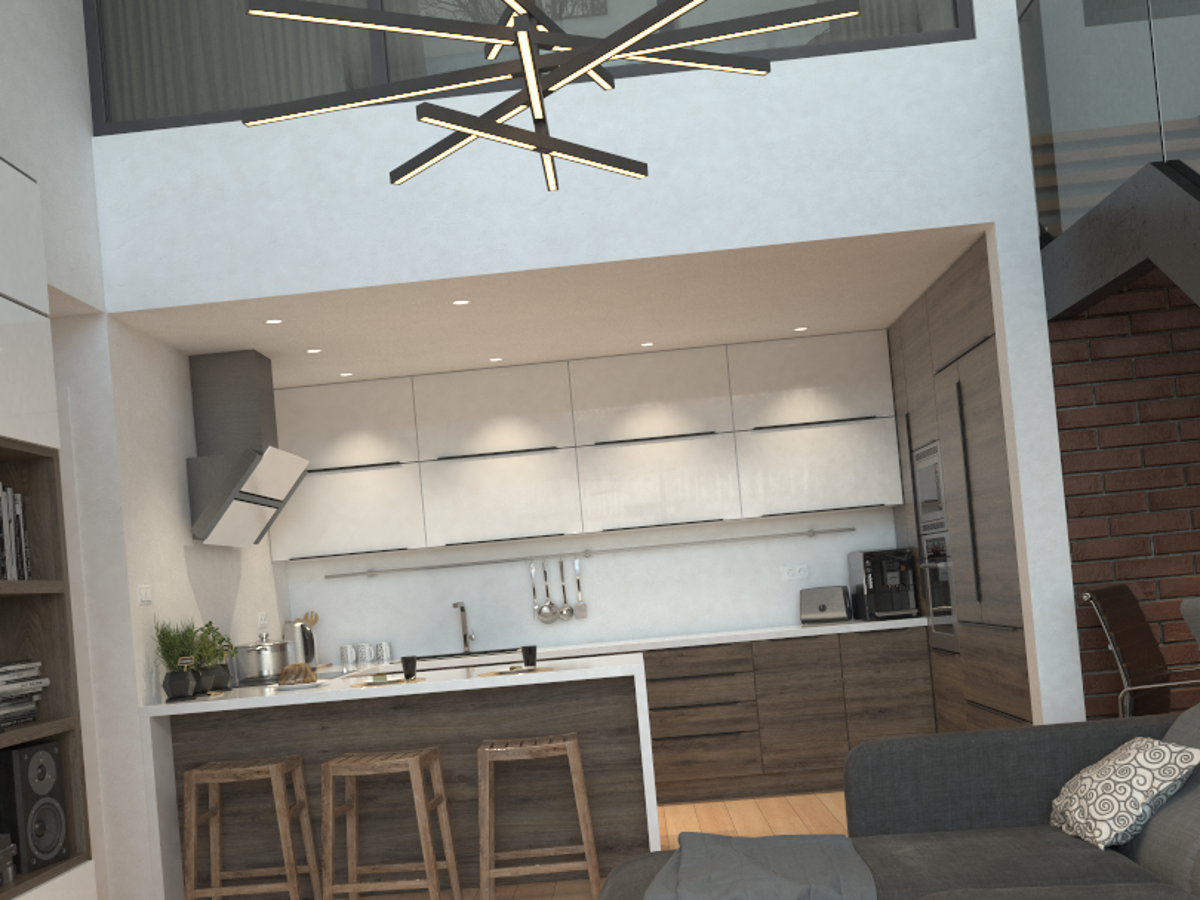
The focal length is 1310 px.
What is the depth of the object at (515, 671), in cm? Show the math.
Edge pixels: (477, 673), (552, 668)
Physical size ~ 29.5 cm
Size in pixels = sqrt((552 - 477)**2 + (673 - 668)**2) = 75 px
Depth = focal length * physical size / size in pixels = 1310 * 29.5 / 75 = 515.3 cm
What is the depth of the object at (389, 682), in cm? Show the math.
Edge pixels: (351, 685), (425, 679)
Physical size ~ 29.8 cm
Size in pixels = sqrt((425 - 351)**2 + (685 - 679)**2) = 74 px
Depth = focal length * physical size / size in pixels = 1310 * 29.8 / 74 = 527.5 cm
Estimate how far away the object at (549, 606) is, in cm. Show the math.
Edge pixels: (557, 559), (557, 621)
Physical size ~ 35.1 cm
Size in pixels = 621 - 559 = 62 px
Depth = focal length * physical size / size in pixels = 1310 * 35.1 / 62 = 741.6 cm
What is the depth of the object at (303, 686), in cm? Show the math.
Edge pixels: (267, 686), (332, 684)
Physical size ~ 26.9 cm
Size in pixels = sqrt((332 - 267)**2 + (686 - 684)**2) = 65 px
Depth = focal length * physical size / size in pixels = 1310 * 26.9 / 65 = 542.1 cm
